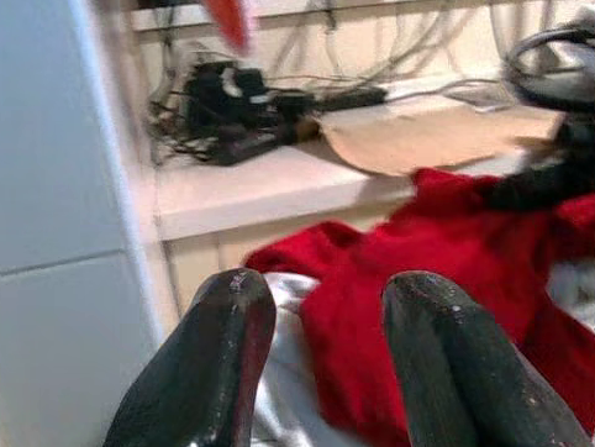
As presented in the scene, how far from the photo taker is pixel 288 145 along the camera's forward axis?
2.728 ft

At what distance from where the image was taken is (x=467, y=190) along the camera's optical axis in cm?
34.8

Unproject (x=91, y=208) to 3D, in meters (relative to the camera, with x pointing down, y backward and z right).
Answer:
(-0.010, -0.328, -0.136)

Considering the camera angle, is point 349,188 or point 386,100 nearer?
point 349,188

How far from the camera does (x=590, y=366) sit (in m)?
0.259

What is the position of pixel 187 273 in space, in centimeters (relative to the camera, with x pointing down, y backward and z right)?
(6.6, -65.8, -14.6)

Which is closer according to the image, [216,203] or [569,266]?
[569,266]

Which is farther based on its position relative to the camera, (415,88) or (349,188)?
(415,88)

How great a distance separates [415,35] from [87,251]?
0.942 metres

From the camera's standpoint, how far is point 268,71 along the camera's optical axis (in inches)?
40.11

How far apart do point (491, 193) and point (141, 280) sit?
0.253 metres

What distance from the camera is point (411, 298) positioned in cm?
8.6

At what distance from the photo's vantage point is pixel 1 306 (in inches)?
13.12

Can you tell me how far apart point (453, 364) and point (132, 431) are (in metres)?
0.042

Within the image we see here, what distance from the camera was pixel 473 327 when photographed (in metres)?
0.071

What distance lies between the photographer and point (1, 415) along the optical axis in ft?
1.184

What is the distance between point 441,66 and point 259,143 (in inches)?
21.41

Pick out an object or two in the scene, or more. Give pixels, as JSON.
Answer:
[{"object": "white bench", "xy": [290, 175]}]
